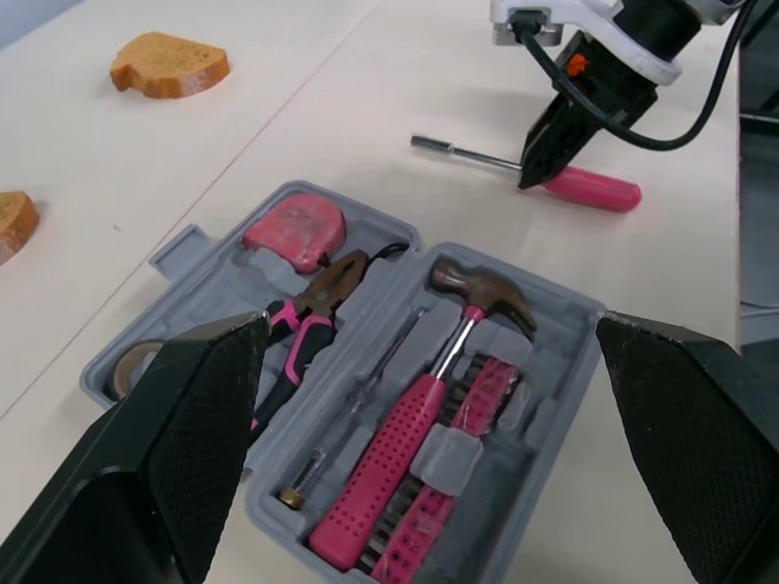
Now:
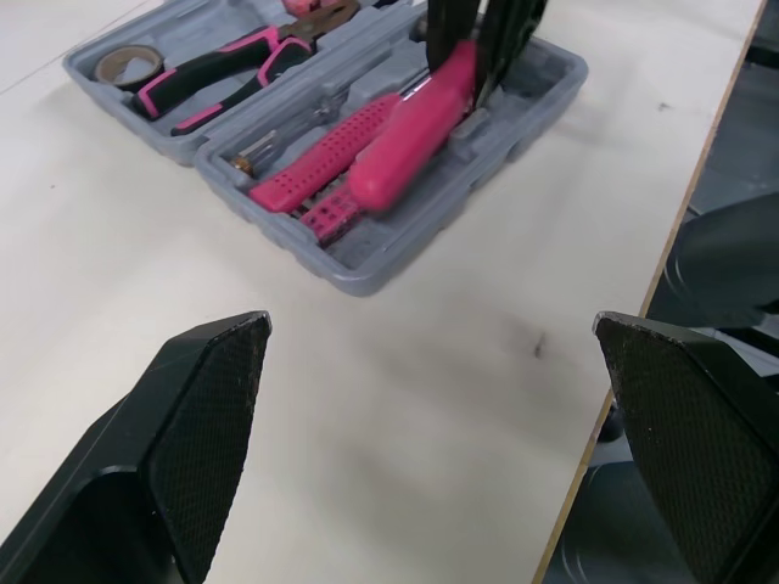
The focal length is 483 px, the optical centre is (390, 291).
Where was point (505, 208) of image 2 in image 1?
[568, 498]
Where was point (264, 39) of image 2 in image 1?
[283, 320]
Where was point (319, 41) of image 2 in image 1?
[338, 313]
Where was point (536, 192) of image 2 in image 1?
[592, 470]
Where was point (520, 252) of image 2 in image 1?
[596, 556]
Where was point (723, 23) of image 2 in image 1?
[706, 217]
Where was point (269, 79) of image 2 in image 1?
[299, 373]
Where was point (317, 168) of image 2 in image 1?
[375, 495]
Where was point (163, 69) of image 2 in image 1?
hidden
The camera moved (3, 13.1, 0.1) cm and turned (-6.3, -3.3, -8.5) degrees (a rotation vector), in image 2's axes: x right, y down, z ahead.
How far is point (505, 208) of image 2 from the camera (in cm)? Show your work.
Match in image 1: (568, 498)
Lens distortion: small
Without the rotation = (568, 498) rotated by (6.3, 3.3, 8.5) degrees = (563, 467)
Disparity in y = 467 - 208 = 259 px
Pixels from centre = 467 - 291 = 176 px
Depth = (focal length × move down - pixels from centre × move ahead) / disparity = (483 × 13.1 - 176 × 0.1) / 259 = (6327.3 - 17.6) / 259 = 6309.7 / 259 = 24.4 cm
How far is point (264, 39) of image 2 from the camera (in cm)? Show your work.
Match in image 1: (283, 320)
Lens distortion: small
Without the rotation = (283, 320) rotated by (6.3, 3.3, 8.5) degrees = (313, 253)
Disparity in y = 253 - 39 = 214 px
Pixels from centre = 253 - 291 = -38 px
Depth = (focal length × move down - pixels from centre × move ahead) / disparity = (483 × 13.1 - (-38) × 0.1) / 214 = (6327.3 - (-3.8)) / 214 = 6331.1 / 214 = 29.6 cm
